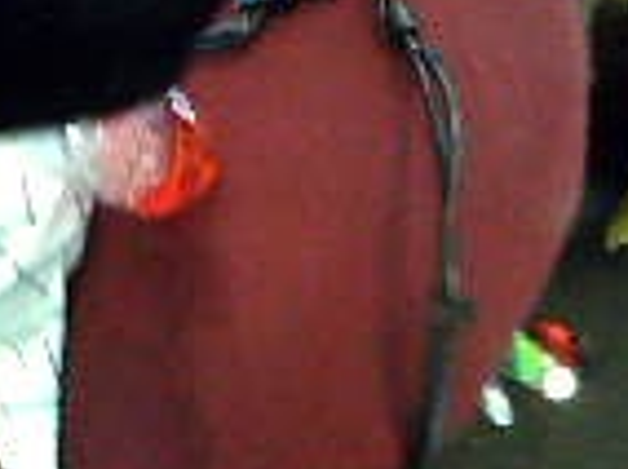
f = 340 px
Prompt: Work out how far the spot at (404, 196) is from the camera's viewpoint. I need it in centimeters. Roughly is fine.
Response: 15

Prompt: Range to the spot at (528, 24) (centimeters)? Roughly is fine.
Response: 14

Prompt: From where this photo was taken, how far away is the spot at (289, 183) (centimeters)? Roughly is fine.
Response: 17

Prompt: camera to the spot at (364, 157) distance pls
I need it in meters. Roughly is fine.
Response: 0.16

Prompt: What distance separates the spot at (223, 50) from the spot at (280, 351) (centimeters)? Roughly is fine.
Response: 19

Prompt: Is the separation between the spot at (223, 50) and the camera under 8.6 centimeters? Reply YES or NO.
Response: NO

